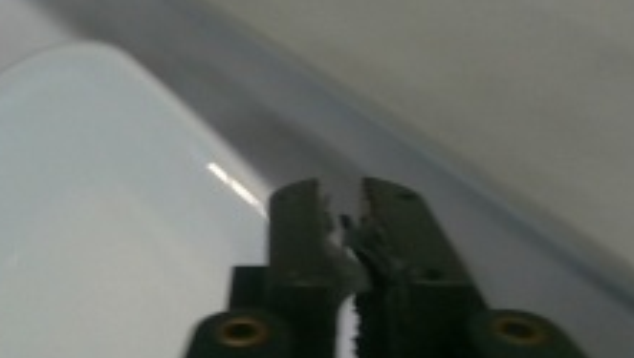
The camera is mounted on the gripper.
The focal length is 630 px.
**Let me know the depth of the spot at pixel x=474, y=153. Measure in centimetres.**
about 20.1 cm

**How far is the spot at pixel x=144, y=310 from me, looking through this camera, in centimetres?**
about 20.4 cm

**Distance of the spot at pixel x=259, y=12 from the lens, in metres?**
about 0.252 m

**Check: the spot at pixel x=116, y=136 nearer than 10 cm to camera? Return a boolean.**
false

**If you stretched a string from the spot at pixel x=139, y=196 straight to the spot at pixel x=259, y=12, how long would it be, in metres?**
about 0.088 m

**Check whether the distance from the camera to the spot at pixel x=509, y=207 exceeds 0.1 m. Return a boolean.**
true

